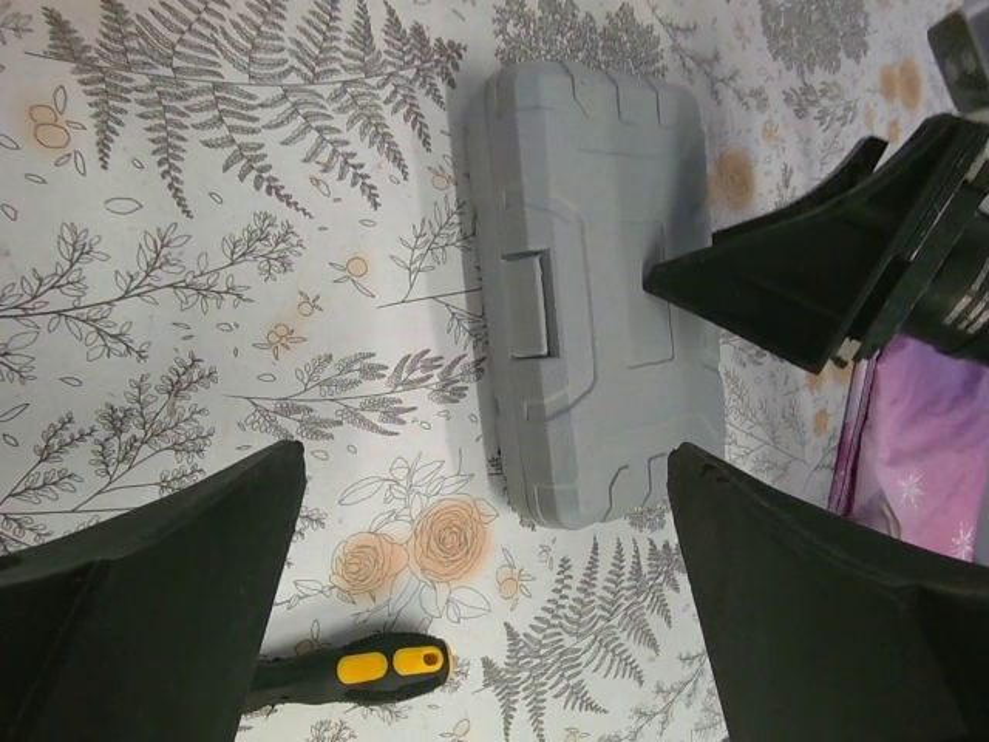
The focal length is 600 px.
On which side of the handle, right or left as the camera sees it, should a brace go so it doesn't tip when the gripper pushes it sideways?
left
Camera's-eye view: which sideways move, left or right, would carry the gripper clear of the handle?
right
